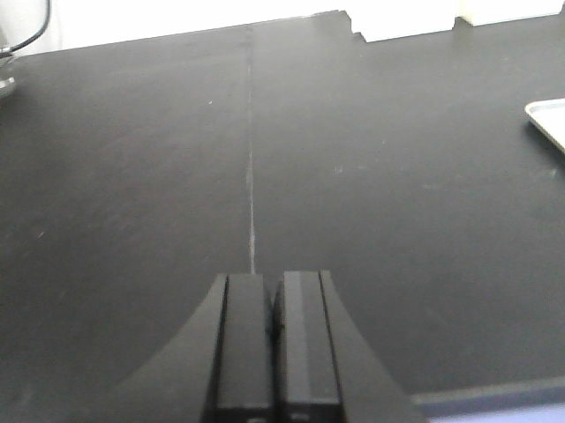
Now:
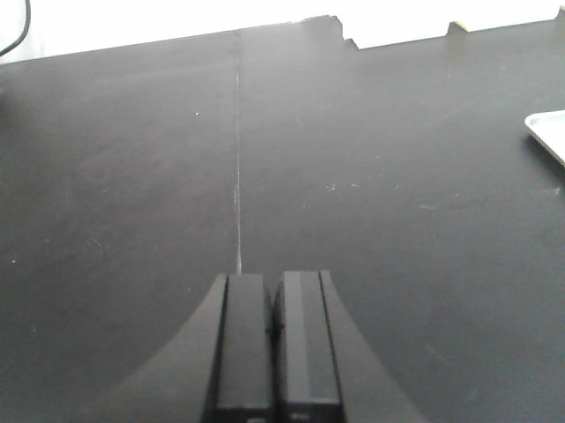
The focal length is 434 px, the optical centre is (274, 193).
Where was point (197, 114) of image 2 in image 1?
[210, 102]
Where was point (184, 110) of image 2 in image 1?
[198, 99]
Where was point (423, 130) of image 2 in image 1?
[427, 118]
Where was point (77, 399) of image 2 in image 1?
[105, 352]
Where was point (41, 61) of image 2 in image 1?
[58, 53]
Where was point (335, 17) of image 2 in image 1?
[343, 11]
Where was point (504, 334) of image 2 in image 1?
[499, 297]
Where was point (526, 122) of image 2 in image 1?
[526, 109]
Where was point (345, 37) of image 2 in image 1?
[354, 31]
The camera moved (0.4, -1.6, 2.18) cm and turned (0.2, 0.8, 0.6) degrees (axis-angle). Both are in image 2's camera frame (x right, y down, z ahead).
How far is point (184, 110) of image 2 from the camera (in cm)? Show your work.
Same point in image 1: (198, 99)
Lens distortion: small
Corrected for the turn = (198, 99) rotated by (-0.2, -0.8, -0.6) degrees = (191, 101)
Disparity in y = 101 - 110 = -9 px, too small to triangulate
Estimated depth ≈ 54.0 cm
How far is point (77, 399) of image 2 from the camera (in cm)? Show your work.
Same point in image 1: (105, 352)
Lens distortion: small
Corrected for the turn = (105, 352) rotated by (-0.2, -0.8, -0.6) degrees = (99, 356)
Disparity in y = 356 - 399 = -43 px
Pixels from centre = 356 - 193 = 163 px
Depth = (focal length * move down - pixels from centre * move ahead) / disparity = (434 * (-1.6) - 163 * 2.18) / (-43) = (-694.4 - 355.34) / (-43) = -1049.74 / (-43) = 24.4 cm
